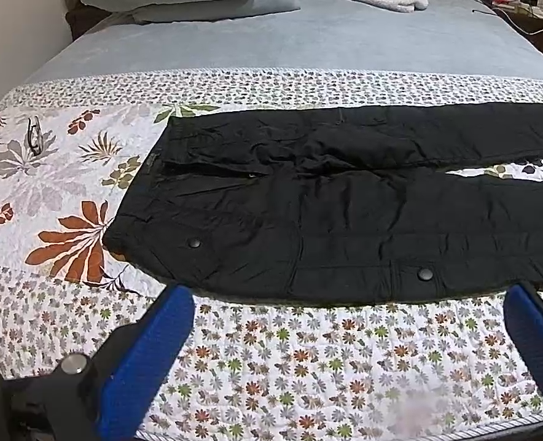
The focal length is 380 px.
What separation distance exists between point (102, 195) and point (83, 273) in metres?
0.15

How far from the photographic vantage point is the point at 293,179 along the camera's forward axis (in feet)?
1.78

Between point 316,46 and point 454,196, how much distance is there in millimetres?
674

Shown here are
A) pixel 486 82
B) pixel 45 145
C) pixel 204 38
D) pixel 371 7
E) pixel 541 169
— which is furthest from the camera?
pixel 371 7

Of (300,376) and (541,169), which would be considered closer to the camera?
(300,376)

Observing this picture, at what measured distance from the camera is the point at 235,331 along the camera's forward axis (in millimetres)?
397

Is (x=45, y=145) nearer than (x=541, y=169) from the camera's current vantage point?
No

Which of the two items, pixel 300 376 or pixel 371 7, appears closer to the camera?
pixel 300 376

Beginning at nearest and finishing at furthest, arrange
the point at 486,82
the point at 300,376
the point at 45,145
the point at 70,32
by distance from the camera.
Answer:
the point at 300,376 < the point at 45,145 < the point at 486,82 < the point at 70,32

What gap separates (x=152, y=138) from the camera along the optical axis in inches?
26.46

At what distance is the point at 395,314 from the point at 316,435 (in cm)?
15.8

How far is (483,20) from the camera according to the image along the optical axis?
122.5 cm

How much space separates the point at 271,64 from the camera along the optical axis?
0.90 meters

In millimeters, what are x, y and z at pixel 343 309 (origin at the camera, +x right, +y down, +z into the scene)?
(76, 98, 401)

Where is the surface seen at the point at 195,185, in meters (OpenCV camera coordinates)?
(-0.114, -0.050, 0.553)

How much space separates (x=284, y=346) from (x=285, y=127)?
0.41 meters

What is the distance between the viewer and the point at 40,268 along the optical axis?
17.72 inches

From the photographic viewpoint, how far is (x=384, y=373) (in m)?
0.35

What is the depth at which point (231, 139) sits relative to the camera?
2.072 ft

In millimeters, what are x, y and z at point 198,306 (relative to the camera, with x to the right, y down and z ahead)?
(-85, 98, 419)

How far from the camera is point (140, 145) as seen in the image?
655mm

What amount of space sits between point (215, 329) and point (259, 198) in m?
0.20

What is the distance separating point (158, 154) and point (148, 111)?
0.607 feet
